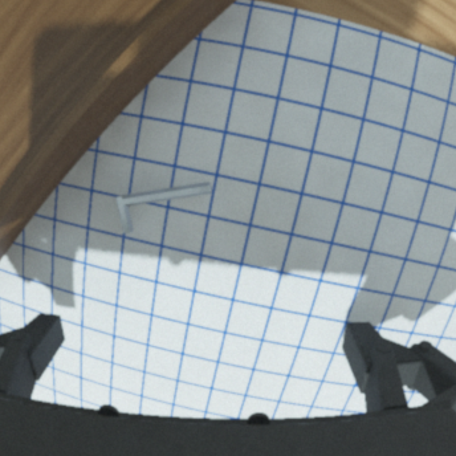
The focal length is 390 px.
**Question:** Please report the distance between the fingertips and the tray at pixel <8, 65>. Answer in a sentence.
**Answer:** The distance from the fingertips to the tray is 120 millimeters.

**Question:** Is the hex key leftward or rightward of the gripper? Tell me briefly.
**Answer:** The hex key lies to the gripper's left.

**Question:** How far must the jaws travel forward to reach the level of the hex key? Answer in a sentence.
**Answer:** Projected onto the approach axis, the distance from the fingertips to the hex key comes to 7 millimeters.

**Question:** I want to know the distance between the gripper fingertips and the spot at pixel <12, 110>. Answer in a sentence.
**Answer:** The straight-line distance between the gripper tips and the spot at pixel <12, 110> is 106 millimeters.

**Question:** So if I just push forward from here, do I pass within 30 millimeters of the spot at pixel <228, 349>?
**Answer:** Yep.

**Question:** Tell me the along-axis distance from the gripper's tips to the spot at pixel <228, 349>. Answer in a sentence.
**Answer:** The approach-axis offset between the TCP and the spot at pixel <228, 349> is 7 millimeters.

